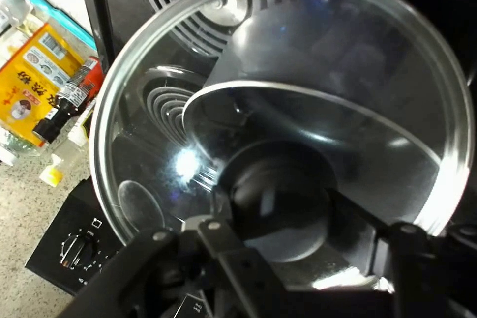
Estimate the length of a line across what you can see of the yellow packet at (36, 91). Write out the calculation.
Physical span: about 16.4 cm
Edges: (6, 123), (75, 52)
Apparent span = sqrt((75 - 6)^2 + (123 - 52)^2) = 99 px
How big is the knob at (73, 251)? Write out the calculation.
Physical span: about 5.5 cm
Edges: (61, 250), (94, 253)
Apparent span = sqrt((94 - 61)^2 + (253 - 250)^2) = 33 px
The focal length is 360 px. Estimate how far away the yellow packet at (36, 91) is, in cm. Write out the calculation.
Depth = focal length * physical span / apparent span = 360 * 16.4 / 99 = 59.6 cm
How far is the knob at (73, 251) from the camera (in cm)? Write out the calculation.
Depth = focal length * physical span / apparent span = 360 * 5.5 / 33 = 60.0 cm
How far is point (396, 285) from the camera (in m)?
0.089
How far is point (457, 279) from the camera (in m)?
0.113
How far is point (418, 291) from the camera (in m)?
0.086
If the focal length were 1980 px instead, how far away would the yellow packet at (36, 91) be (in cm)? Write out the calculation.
Depth = focal length * physical span / apparent span = 1980 * 16.4 / 99 = 328.0 cm
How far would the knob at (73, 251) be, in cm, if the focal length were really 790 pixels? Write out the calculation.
Depth = focal length * physical span / apparent span = 790 * 5.5 / 33 = 131.7 cm
